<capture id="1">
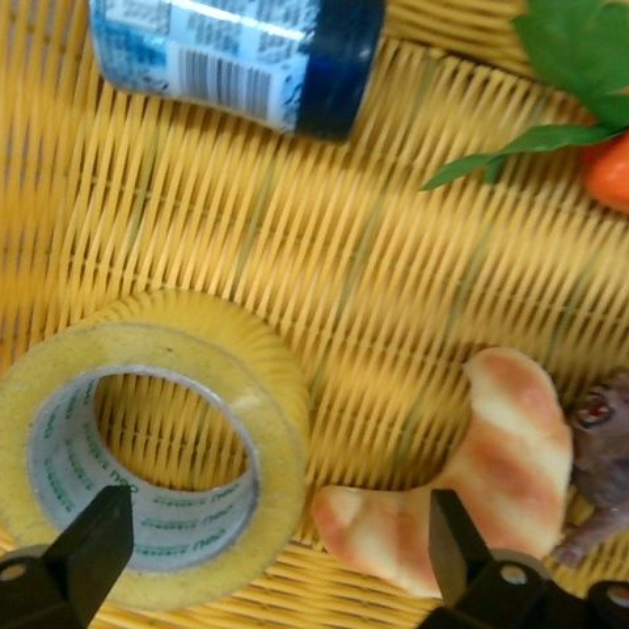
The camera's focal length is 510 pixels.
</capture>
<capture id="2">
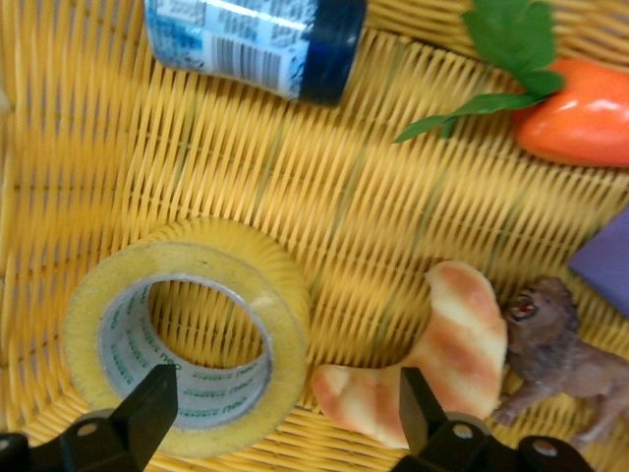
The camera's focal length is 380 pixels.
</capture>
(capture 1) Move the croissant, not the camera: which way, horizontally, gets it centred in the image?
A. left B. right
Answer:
A.
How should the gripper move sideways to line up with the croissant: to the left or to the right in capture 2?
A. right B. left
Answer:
A.
